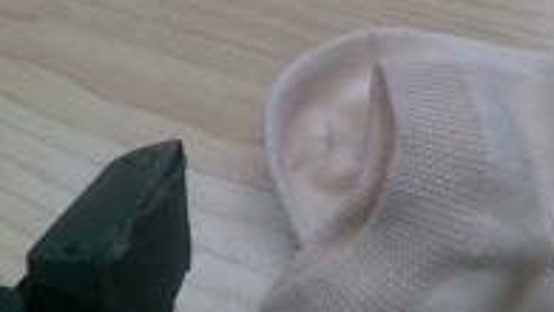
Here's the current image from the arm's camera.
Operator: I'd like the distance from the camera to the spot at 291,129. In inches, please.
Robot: 6.3
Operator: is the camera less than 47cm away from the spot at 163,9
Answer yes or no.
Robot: yes
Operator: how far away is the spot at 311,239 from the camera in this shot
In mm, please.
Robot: 136
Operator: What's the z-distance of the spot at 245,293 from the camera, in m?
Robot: 0.138
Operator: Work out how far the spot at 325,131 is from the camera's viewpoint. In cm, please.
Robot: 15.8
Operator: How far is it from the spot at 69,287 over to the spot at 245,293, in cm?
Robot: 7.4
